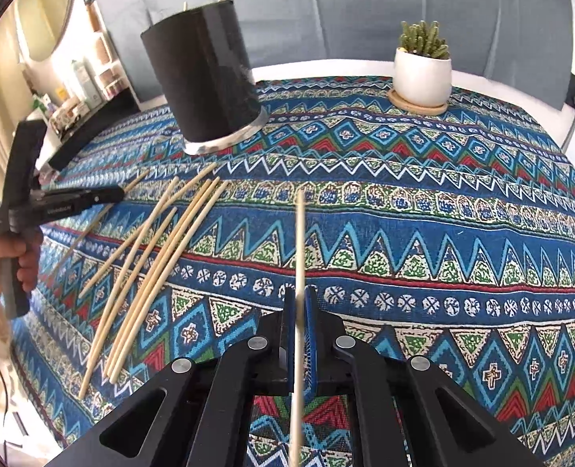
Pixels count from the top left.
Give the 3D distance separating the potted cactus at (x=421, y=74) and the surface at (x=189, y=157).
a. 28.9 cm
b. 98.5 cm
c. 65.5 cm
d. 43.5 cm
a. 28.9 cm
Estimate the real-world distance between the black holder at (x=207, y=77) and the patterned cloth at (x=454, y=248).
a. 25.9 cm
b. 43.6 cm
a. 25.9 cm
What's the depth to the potted cactus at (x=421, y=74)?
a. 20.2 cm
b. 39.3 cm
a. 20.2 cm
